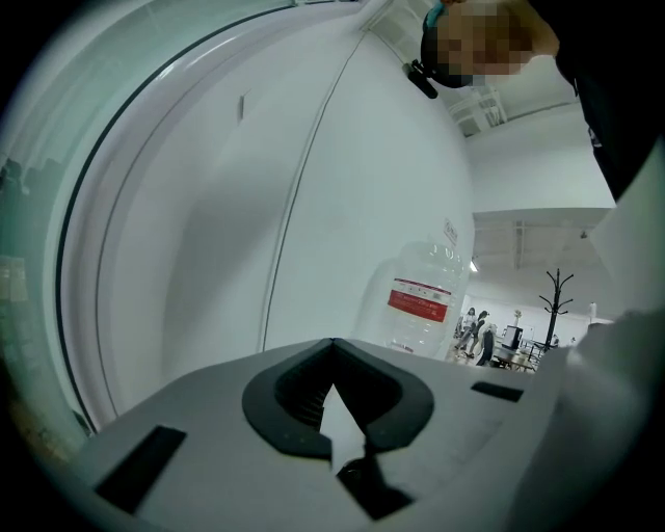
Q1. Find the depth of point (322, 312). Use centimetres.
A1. Around 50.5 cm

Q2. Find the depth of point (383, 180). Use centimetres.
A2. Around 61.2 cm

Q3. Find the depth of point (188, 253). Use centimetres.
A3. Around 30.6 cm

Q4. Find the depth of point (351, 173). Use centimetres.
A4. Around 52.9 cm

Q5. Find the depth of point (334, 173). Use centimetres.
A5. Around 49.4 cm

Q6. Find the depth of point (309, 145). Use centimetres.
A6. Around 44.1 cm

